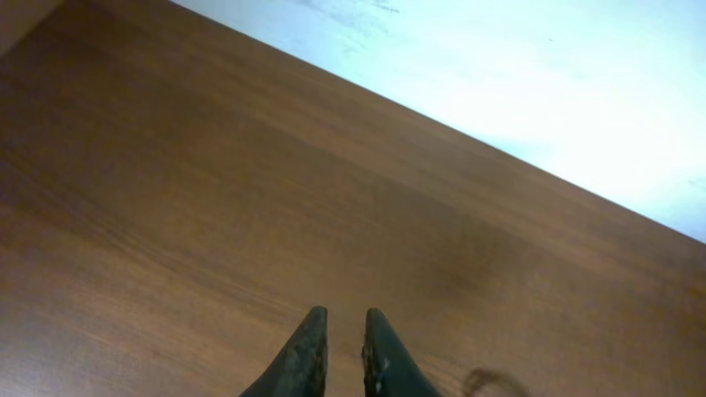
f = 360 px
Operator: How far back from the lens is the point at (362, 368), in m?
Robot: 0.48
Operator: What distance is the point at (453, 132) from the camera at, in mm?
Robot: 655
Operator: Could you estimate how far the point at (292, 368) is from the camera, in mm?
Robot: 62
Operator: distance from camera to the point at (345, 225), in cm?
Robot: 55
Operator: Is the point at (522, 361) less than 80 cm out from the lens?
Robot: yes
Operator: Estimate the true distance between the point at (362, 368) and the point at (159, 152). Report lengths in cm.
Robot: 43
